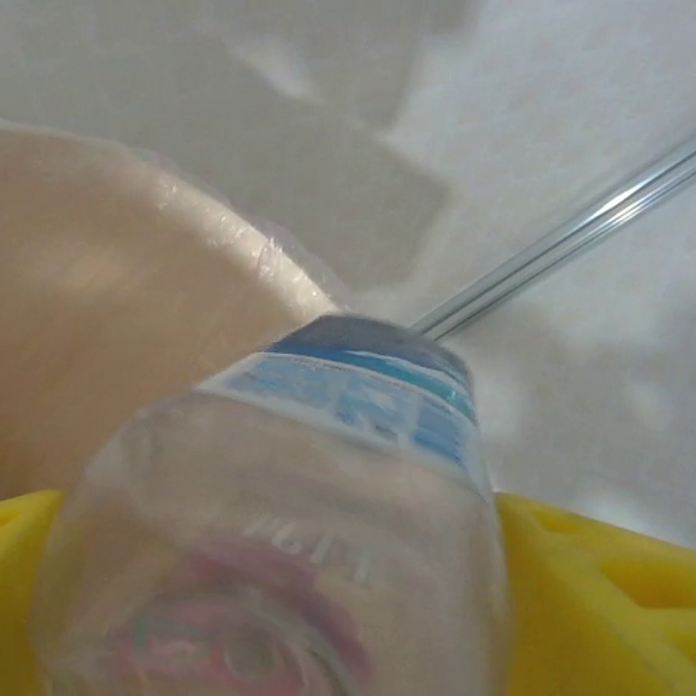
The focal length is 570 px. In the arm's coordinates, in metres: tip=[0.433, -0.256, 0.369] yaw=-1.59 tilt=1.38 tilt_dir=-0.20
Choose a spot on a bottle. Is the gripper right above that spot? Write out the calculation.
Bottle: pixel (284, 551)
Spot straight below the gripper: (273, 522)
Gap right in the image ≈ -0.013 m
Gap up in the image ≈ -0.015 m
Image right, in the arm's axes = (cos(yaw), sin(yaw)) = (cos(-1.59), sin(-1.59)) = (-0.019, -1.000)
Image up, in the arm's axes = (-sin(yaw), cos(yaw)) = (1.000, -0.019)
Move = gap right × image right + gap up × image up = -0.013 × (-0.019, -1.000) + (-0.015) × (1.000, -0.019) = (-0.015, 0.013) m
Target = tip + move = (0.433, -0.256) + (-0.015, 0.013) = (0.418, -0.243) m
Distance to move = √((-0.015)² + 0.013²) = 0.01985 m
Lined up (within 0.02 m)? 0.01985 < 0.02, so yes
